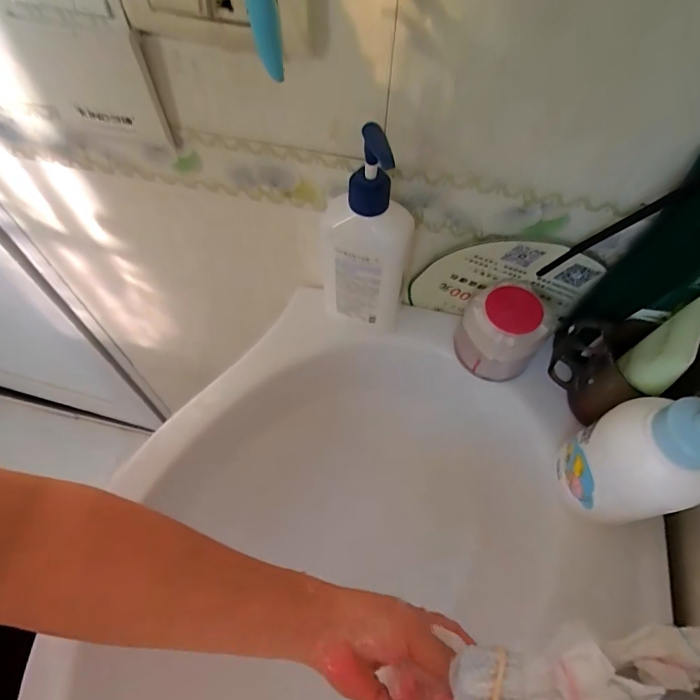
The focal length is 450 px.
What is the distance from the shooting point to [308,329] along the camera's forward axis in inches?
18.15

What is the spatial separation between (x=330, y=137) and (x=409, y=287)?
173 mm

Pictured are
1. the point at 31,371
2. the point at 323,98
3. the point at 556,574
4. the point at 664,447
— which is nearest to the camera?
the point at 664,447

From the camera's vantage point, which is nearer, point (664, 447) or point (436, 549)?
point (664, 447)

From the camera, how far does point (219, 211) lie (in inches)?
16.95

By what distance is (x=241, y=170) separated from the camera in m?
0.368

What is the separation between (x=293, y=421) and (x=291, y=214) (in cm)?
20.1

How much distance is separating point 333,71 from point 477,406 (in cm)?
33.0

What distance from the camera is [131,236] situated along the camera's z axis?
49.0cm

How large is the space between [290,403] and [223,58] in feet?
0.960

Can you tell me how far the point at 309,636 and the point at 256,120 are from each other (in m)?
0.368

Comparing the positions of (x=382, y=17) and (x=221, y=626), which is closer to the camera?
(x=382, y=17)

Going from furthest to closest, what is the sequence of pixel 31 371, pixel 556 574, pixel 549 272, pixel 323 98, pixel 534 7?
pixel 31 371
pixel 556 574
pixel 549 272
pixel 323 98
pixel 534 7

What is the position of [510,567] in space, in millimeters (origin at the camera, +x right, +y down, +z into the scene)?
(172, 233, 486)

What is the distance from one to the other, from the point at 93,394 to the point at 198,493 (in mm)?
732

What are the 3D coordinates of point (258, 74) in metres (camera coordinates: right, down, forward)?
(-0.061, -0.184, 0.302)

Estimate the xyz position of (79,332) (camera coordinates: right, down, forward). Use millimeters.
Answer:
(-434, -28, 727)

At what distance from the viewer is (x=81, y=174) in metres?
0.421

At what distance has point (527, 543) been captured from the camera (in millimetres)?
479

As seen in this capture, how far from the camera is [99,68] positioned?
1.004 ft

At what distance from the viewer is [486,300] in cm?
40.2

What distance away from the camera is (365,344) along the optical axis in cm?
45.6

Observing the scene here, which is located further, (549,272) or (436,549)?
(436,549)
